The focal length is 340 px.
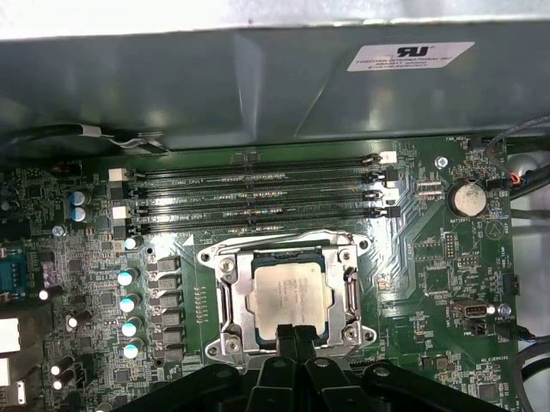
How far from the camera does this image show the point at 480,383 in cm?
21.1

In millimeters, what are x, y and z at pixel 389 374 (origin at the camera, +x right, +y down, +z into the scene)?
(37, 52, 107)

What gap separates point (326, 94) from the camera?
0.388ft

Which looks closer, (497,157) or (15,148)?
(15,148)

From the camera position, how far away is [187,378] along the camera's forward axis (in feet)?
0.332

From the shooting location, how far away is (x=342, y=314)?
0.198 meters

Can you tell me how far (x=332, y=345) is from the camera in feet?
0.649

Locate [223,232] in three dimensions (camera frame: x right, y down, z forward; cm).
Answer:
(-2.9, 1.3, 19.9)

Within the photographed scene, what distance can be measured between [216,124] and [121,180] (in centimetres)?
6.6

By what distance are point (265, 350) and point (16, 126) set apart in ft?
0.532

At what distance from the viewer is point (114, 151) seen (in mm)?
191

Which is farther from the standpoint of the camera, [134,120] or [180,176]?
[180,176]

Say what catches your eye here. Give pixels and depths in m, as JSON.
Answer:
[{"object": "cpu", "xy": [289, 296], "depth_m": 0.195}]

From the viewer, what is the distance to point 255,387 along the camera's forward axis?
0.093 metres

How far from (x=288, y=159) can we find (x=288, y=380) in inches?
5.06

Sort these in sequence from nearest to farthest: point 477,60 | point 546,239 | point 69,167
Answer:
point 477,60 → point 69,167 → point 546,239

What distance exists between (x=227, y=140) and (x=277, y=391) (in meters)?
0.128

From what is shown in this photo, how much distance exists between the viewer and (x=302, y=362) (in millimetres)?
122
